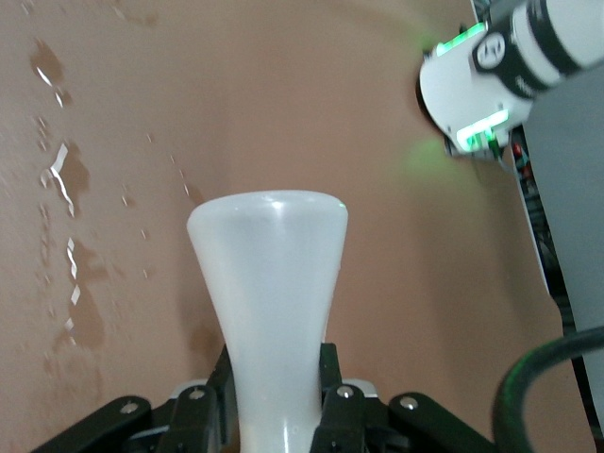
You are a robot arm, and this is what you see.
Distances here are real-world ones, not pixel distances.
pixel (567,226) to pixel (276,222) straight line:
50.8 inches.
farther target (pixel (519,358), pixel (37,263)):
Pixel (519,358).
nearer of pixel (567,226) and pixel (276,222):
Pixel (276,222).
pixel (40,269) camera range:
10.7 inches.
